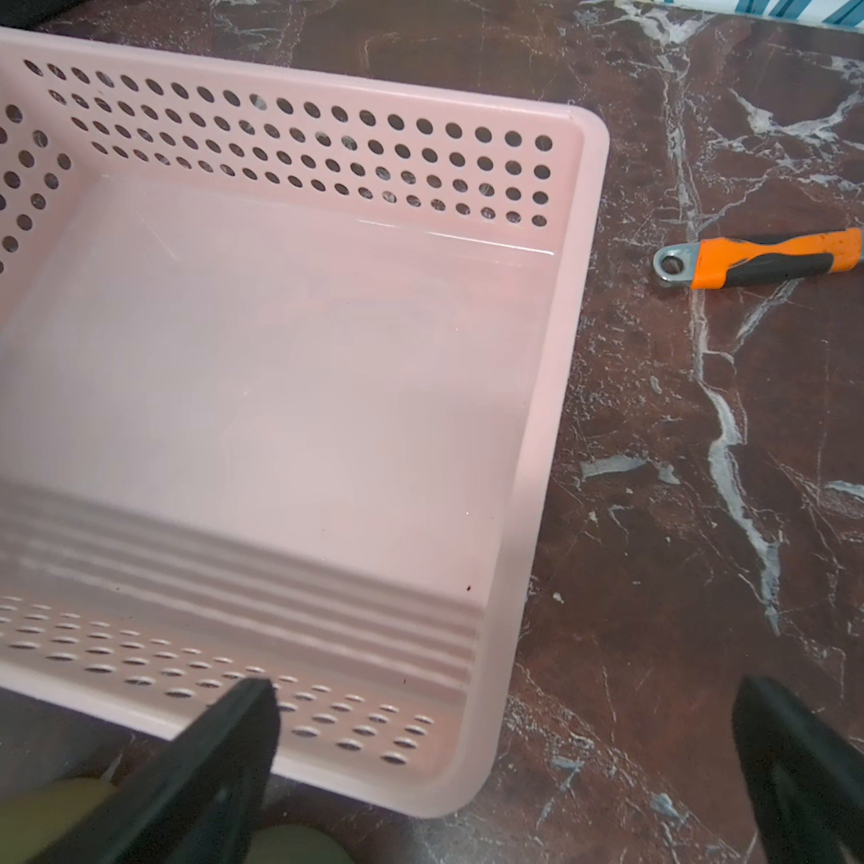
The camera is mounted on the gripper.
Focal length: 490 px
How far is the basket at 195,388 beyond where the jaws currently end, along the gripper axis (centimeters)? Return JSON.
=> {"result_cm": 18.5}
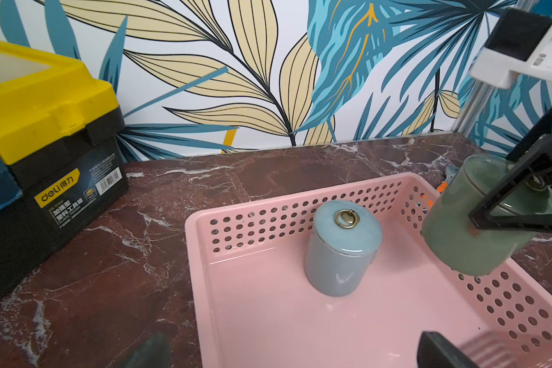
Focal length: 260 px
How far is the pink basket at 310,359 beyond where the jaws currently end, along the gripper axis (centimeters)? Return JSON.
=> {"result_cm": 11.0}
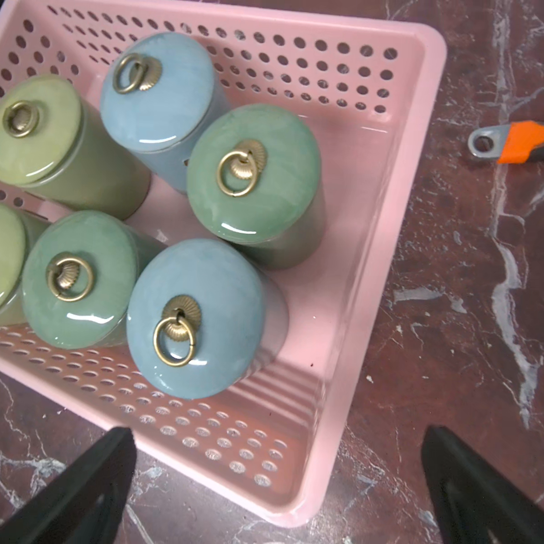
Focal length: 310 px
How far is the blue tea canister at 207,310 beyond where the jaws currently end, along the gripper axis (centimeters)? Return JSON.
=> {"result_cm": 6.7}
